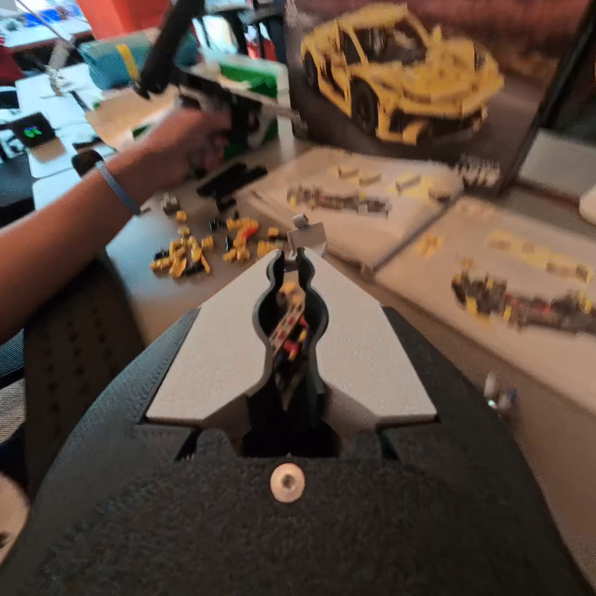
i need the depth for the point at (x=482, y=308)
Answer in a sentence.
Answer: Its depth is about 279 mm.
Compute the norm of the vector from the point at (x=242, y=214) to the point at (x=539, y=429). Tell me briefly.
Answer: Approximately 391 mm.
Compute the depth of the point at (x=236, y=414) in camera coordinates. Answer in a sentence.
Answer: The depth is 69 mm.
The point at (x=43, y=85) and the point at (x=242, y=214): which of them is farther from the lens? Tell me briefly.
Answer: Farther: the point at (x=43, y=85)
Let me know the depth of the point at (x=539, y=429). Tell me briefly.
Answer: About 218 mm from the camera.
